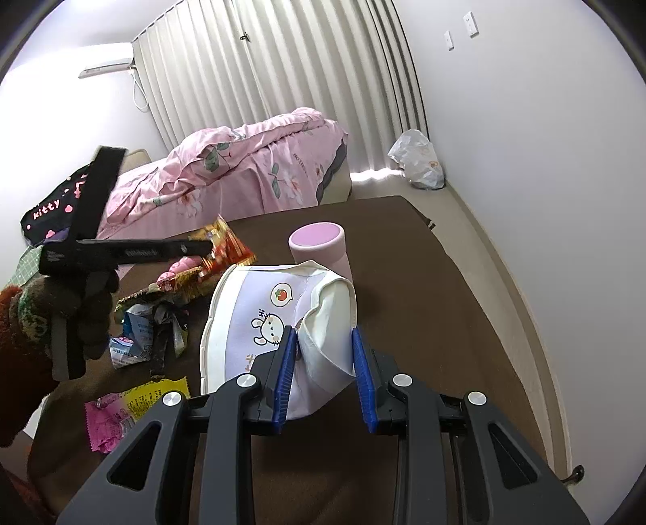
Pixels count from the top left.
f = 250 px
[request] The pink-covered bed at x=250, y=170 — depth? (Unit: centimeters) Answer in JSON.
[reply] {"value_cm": 52.0}
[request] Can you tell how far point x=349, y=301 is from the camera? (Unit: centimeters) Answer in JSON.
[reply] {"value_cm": 12.1}
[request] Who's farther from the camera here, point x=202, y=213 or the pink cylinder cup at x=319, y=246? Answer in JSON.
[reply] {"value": "point x=202, y=213"}
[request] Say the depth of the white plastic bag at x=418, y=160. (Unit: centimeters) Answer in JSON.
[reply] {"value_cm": 148.1}
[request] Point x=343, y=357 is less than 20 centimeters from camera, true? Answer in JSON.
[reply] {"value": true}
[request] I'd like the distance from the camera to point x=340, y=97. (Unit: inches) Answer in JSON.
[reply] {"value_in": 68.2}
